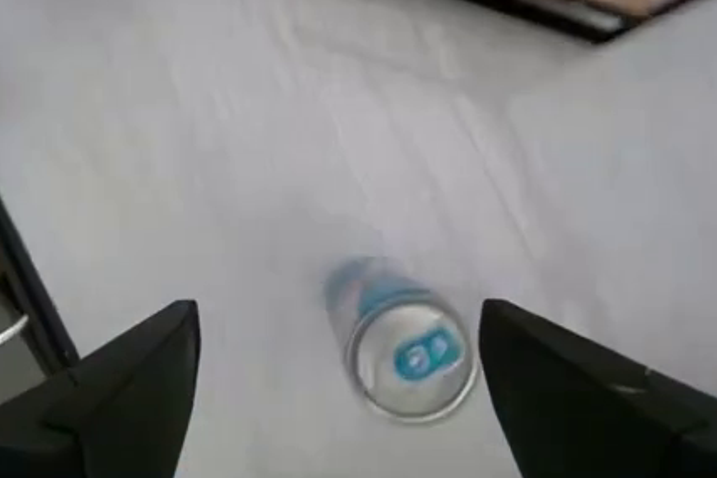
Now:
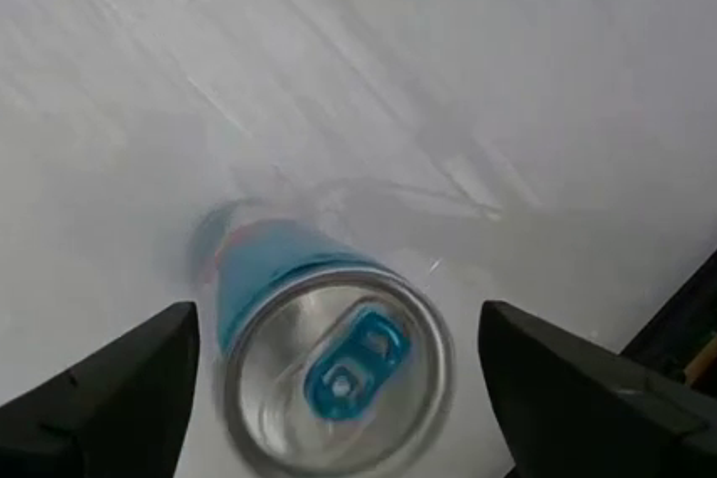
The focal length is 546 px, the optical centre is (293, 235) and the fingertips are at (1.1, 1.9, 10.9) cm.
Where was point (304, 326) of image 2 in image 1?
[404, 324]
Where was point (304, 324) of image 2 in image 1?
[404, 323]
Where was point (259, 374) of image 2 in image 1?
[371, 342]
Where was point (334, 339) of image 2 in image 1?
[417, 335]
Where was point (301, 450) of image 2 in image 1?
[383, 391]
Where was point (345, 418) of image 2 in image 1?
[411, 379]
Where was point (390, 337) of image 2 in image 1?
[449, 344]
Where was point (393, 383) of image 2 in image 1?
[445, 369]
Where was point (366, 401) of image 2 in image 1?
[426, 374]
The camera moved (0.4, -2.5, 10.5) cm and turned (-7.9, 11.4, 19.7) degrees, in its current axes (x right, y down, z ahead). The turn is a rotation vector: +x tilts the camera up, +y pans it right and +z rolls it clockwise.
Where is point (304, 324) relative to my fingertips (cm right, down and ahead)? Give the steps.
In image 1: (404, 323)
Lens distortion: small
Without the rotation = (404, 323) rotated by (7.9, -11.4, -19.7) degrees = (305, 224)
Parallax in y = 224 − 324 = -100 px
Pixels from centre = 224 − 235 = -11 px
Depth = (focal length × move down − pixels from centre × move ahead) ÷ parallax = (546 × (-2.5) − (-11) × 10.5) ÷ (-100) = (-1365 − (-115.5)) ÷ (-100) = -1249.5 ÷ (-100) = 12.5 cm
Right of the camera = (x − centre x) × depth ÷ focal length = (304 − 293) × 12.5 ÷ 546 = 0.3 cm
Down from the camera = (y − centre y) × depth ÷ focal length = (324 − 235) × 12.5 ÷ 546 = 2.0 cm
From the fingertips = (right, down, depth) − fingertips = (0.3, 2.0, 12.5) − (1.1, 1.9, 10.9) = (-0.8, 0.1, 1.6) cm
Between the fingers? maybe
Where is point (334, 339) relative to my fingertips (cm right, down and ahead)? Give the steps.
In image 1: (417, 335)
Lens distortion: small
Without the rotation = (417, 335) rotated by (7.9, -11.4, -19.7) degrees = (320, 231)
Parallax in y = 231 − 339 = -108 px
Pixels from centre = 231 − 235 = -4 px
Depth = (focal length × move down − pixels from centre × move ahead) ÷ parallax = (546 × (-2.5) − (-4) × 10.5) ÷ (-108) = (-1365 − (-42)) ÷ (-108) = -1323 ÷ (-108) = 12.2 cm
Right of the camera = (x − centre x) × depth ÷ focal length = (334 − 293) × 12.2 ÷ 546 = 0.9 cm
Down from the camera = (y − centre y) × depth ÷ focal length = (339 − 235) × 12.2 ÷ 546 = 2.3 cm
From the fingertips = (right, down, depth) − fingertips = (0.9, 2.3, 12.2) − (1.1, 1.9, 10.9) = (-0.2, 0.4, 1.3) cm
Between the fingers? maybe
